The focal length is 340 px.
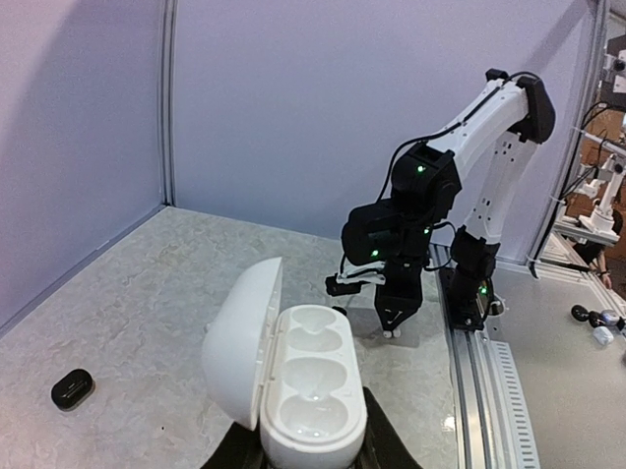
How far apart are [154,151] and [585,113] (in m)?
1.095

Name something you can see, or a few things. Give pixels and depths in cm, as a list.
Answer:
- white oval plastic charging case [312,392]: 7.1 cm

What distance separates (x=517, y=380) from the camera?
1.455ft

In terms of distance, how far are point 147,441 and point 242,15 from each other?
83.8 cm

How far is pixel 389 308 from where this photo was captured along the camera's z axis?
1.528ft

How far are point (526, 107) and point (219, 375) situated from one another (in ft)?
1.703

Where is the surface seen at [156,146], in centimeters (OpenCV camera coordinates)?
(-42.1, -23.6, 81.7)

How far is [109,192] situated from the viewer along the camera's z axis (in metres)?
0.670

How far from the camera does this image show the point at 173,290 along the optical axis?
1.843ft

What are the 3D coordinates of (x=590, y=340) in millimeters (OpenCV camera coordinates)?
(590, 228, 521)

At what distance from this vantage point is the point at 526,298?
0.649m

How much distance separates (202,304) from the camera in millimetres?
544

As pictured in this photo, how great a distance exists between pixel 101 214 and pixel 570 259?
1.316m

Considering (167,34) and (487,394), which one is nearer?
(487,394)

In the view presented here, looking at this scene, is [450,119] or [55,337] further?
[450,119]

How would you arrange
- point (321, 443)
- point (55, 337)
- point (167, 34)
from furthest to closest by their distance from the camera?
point (167, 34) → point (55, 337) → point (321, 443)

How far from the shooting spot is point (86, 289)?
0.519 metres

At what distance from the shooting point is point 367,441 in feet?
0.215
